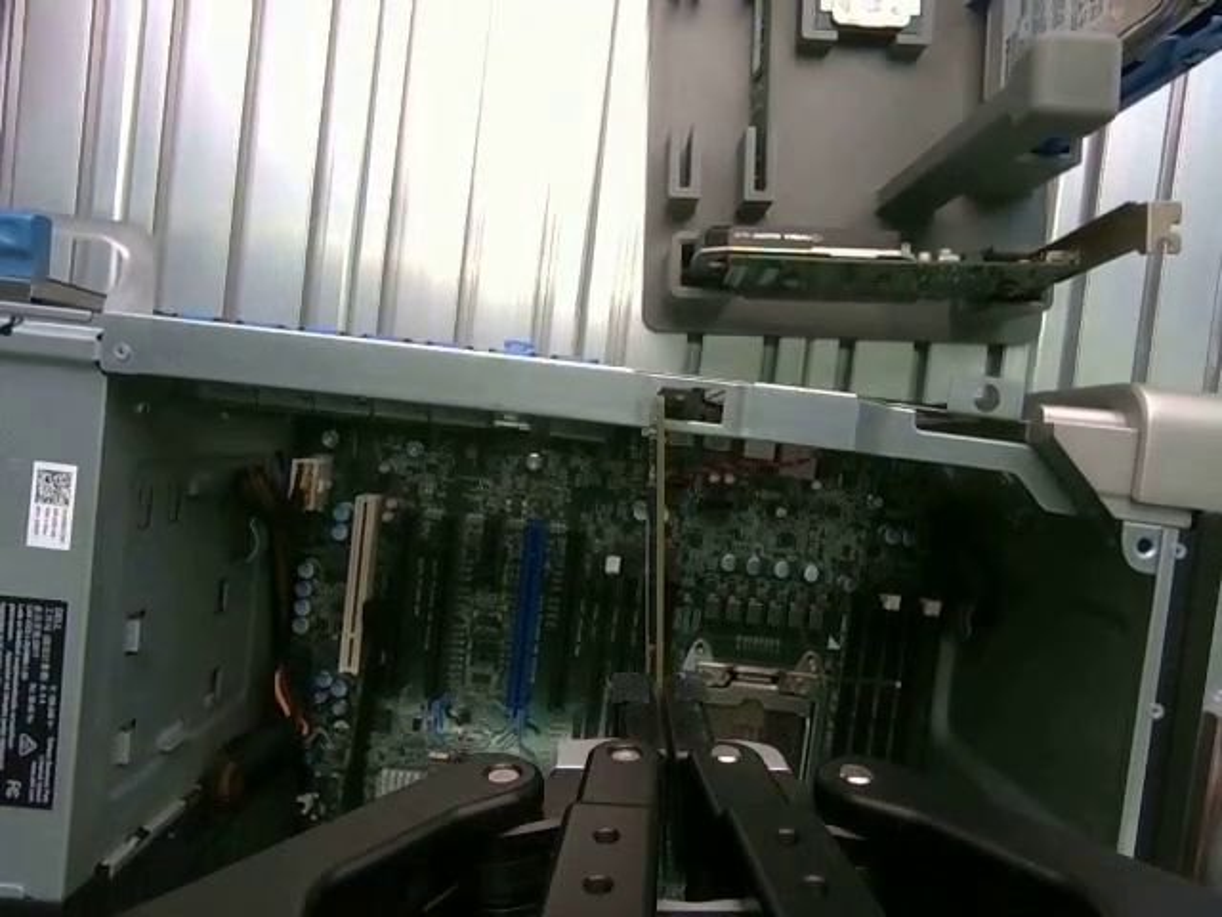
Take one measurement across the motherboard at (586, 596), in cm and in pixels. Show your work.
Real span: about 31.0 cm
Edges: (292, 622), (920, 568)
Span in the image = sqrt((920 - 292)^2 + (622 - 568)^2) = 630 px
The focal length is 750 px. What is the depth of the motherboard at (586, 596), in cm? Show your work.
Depth = focal length * real span / span in the image = 750 * 31.0 / 630 = 36.9 cm
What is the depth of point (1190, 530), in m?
0.227
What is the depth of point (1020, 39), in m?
0.342
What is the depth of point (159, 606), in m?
0.264
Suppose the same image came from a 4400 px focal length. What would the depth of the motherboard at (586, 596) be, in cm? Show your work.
Depth = focal length * real span / span in the image = 4400 * 31.0 / 630 = 216.5 cm
